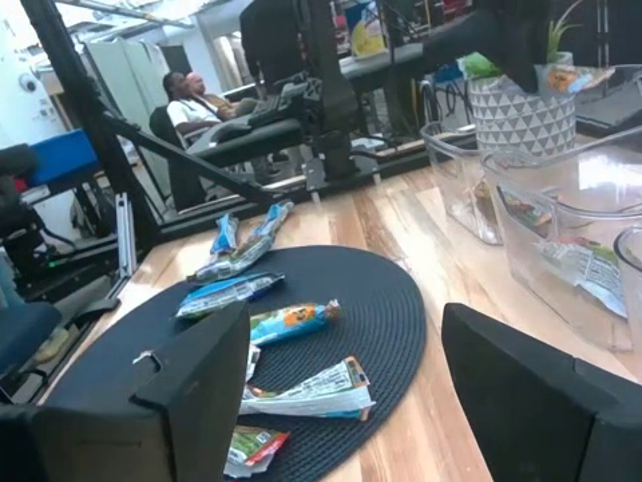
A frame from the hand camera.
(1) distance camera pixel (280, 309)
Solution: 42 centimetres
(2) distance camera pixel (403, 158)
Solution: 76 centimetres
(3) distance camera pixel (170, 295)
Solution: 57 centimetres
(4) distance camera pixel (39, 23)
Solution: 63 centimetres
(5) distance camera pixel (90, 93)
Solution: 66 centimetres
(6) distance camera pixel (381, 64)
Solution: 122 centimetres
